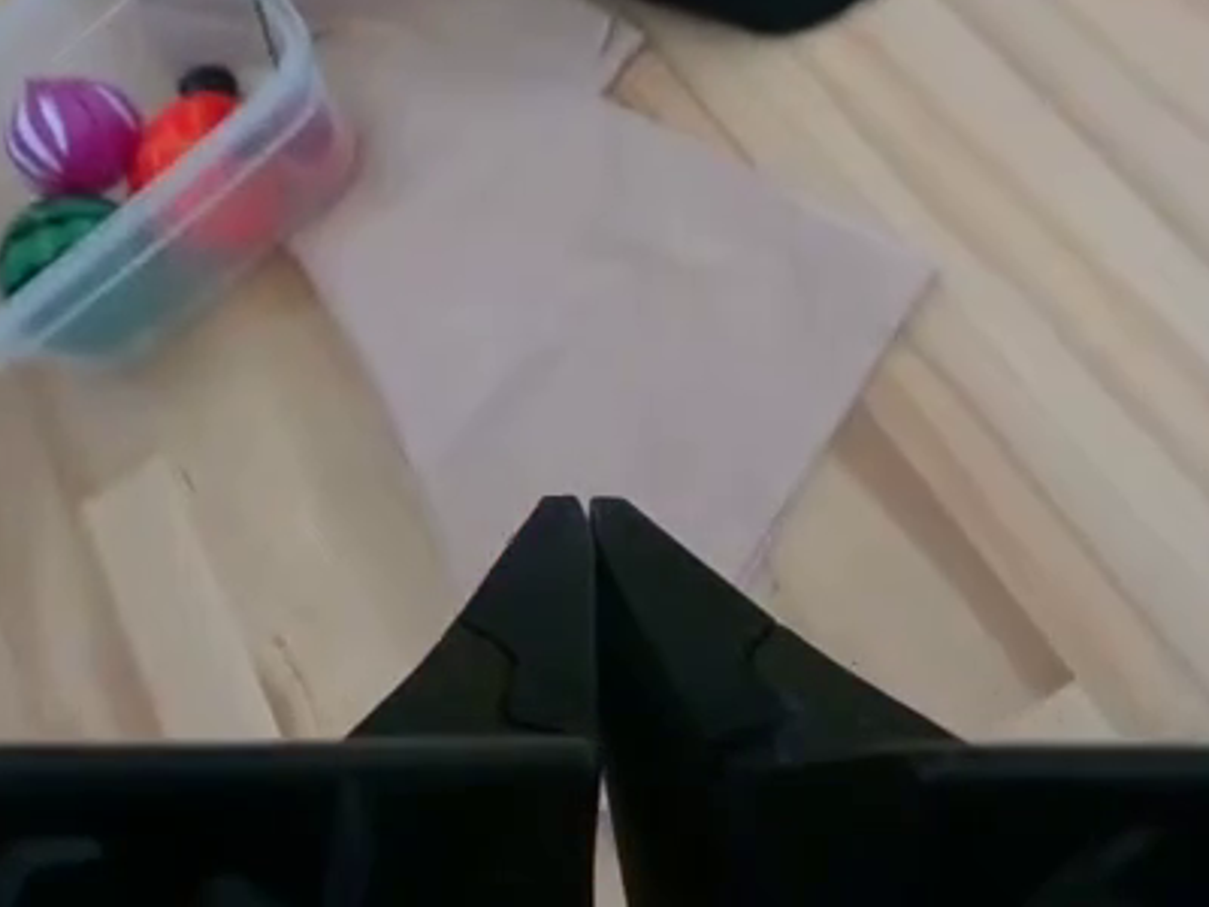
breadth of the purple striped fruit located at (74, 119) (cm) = 4.7
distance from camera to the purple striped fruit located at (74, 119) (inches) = 14.7
